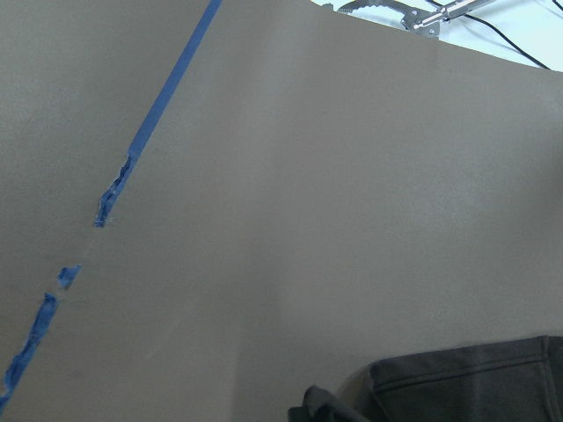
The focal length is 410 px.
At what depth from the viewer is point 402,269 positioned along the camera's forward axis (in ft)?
0.888

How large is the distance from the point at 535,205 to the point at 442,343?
0.134 m

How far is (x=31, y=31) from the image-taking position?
0.326 m

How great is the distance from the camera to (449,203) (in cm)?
29.6

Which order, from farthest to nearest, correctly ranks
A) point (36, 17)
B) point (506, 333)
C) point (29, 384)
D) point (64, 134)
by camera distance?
point (36, 17), point (64, 134), point (506, 333), point (29, 384)

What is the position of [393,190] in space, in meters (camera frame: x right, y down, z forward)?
(0.081, -0.017, 0.296)

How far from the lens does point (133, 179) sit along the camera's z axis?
0.279 m

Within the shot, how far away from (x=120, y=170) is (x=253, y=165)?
91mm

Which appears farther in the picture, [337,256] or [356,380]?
[337,256]

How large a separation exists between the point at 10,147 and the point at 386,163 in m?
0.266

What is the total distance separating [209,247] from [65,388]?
110 mm

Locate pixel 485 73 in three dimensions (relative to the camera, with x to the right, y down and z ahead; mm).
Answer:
(177, -122, 356)

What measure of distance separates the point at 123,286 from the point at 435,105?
27.2cm

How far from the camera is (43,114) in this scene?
0.294 meters

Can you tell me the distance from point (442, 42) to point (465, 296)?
0.233 m

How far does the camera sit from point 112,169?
28.0 centimetres

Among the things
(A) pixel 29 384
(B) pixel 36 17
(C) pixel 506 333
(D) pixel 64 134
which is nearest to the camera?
(A) pixel 29 384

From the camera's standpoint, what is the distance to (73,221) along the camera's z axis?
26.2cm

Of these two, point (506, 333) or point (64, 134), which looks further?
point (64, 134)

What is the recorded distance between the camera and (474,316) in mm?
262

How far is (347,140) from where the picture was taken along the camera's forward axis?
311 millimetres

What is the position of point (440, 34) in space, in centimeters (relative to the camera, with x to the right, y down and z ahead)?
(19.6, -22.2, 50.6)

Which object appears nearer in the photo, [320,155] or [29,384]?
[29,384]
